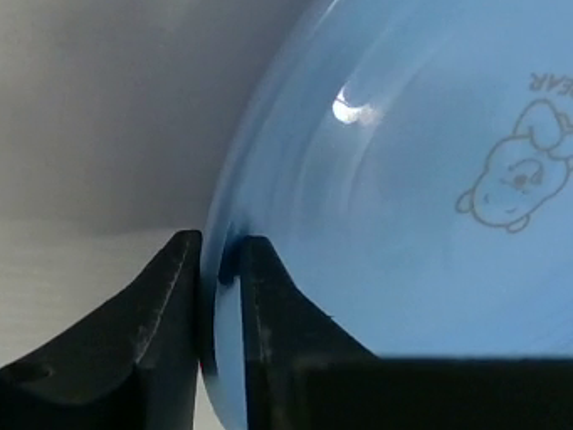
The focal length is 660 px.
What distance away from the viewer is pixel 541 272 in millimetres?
201

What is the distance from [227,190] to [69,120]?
3.7 cm

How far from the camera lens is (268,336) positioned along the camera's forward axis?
88 mm

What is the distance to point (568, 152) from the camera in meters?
0.174

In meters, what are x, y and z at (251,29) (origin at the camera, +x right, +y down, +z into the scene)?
(-0.007, -0.036, 0.126)

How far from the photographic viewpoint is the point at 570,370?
35 millimetres

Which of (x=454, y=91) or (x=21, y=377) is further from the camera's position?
(x=454, y=91)

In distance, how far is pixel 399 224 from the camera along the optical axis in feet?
0.552

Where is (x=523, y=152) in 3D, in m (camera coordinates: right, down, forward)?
(0.059, -0.016, 0.168)

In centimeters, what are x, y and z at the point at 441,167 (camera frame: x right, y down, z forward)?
(3.7, -1.2, 16.2)

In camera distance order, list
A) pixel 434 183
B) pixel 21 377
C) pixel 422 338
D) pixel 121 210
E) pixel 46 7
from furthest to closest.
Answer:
pixel 422 338 > pixel 434 183 > pixel 121 210 > pixel 46 7 > pixel 21 377

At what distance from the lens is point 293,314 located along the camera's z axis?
3.79 inches

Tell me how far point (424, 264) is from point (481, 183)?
27mm

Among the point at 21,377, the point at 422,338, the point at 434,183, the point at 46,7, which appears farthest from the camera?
the point at 422,338

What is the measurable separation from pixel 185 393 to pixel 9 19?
7.1 cm

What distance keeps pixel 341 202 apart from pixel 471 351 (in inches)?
3.19

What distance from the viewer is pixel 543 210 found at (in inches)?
7.26

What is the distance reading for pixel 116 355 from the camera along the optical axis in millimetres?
80

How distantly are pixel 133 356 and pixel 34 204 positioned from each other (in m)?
0.067

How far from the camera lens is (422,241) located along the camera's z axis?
0.574ft

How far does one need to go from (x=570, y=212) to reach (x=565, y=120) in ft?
0.110

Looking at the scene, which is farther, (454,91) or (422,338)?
(422,338)

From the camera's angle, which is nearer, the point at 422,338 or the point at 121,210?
the point at 121,210
